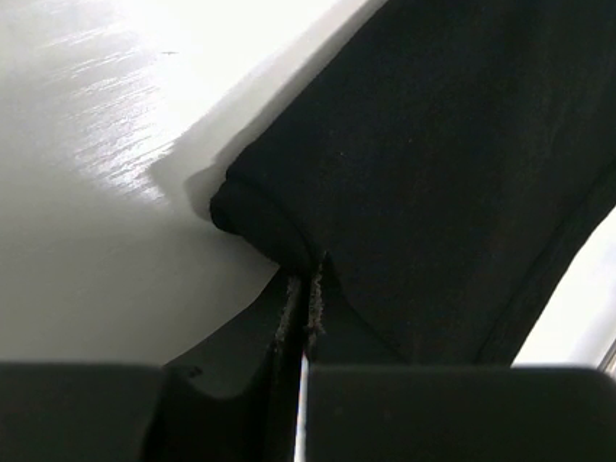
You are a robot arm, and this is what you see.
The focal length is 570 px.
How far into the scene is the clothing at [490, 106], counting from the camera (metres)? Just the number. 0.181
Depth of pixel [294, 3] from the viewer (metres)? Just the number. 0.123
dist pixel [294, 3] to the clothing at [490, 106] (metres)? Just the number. 0.086
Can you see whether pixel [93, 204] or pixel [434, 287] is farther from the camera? pixel [434, 287]
